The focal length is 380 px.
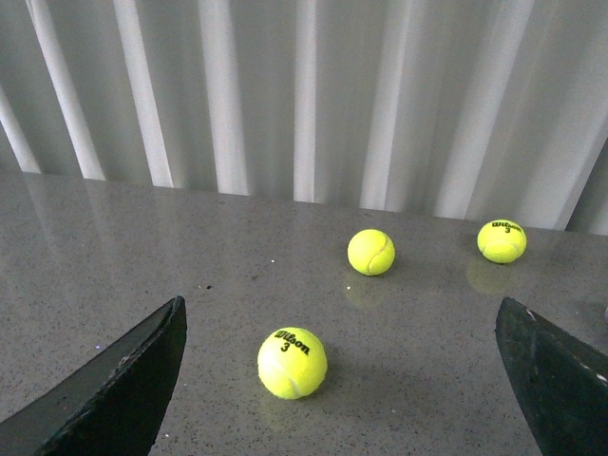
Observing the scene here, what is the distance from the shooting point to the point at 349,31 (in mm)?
587

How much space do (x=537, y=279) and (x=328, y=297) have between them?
32.7 cm

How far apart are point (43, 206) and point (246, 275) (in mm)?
439

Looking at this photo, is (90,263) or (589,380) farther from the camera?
(90,263)

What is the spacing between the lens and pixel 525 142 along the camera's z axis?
2.089 ft

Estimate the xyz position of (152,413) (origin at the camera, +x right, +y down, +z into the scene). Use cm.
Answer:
(-3.3, 3.9, 8.2)

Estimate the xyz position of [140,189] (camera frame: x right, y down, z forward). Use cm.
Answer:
(-33.5, -9.1, 77.5)

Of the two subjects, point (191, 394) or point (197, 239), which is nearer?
point (191, 394)

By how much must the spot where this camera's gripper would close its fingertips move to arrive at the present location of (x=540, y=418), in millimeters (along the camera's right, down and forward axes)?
(44, 20, -18)

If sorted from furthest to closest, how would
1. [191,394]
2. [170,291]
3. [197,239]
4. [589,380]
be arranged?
1. [197,239]
2. [170,291]
3. [191,394]
4. [589,380]

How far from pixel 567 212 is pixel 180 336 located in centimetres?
77.3

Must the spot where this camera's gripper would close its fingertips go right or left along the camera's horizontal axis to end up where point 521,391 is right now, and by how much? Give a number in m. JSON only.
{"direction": "right", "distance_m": 0.043}

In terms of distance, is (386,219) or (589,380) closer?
(589,380)

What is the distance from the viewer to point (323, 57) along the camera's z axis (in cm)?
61.0

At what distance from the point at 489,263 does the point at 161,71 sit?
2.117 ft

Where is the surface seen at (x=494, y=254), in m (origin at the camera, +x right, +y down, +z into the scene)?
(0.292, 0.031, 0.578)

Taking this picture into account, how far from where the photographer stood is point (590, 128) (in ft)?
1.951

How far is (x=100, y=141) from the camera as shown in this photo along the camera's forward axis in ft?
2.548

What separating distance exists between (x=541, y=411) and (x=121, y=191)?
80.8 centimetres

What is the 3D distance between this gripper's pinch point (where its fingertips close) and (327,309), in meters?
0.398

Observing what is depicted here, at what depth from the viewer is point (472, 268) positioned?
589 mm

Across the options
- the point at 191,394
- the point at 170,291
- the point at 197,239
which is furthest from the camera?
the point at 197,239

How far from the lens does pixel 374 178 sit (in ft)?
2.310

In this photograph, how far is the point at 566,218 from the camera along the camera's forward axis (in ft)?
2.245

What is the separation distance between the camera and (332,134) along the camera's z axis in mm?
675

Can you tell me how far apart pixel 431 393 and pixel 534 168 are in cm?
47.2

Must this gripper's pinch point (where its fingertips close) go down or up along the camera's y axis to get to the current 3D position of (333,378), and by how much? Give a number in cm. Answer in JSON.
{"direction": "down", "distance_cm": 13.2}
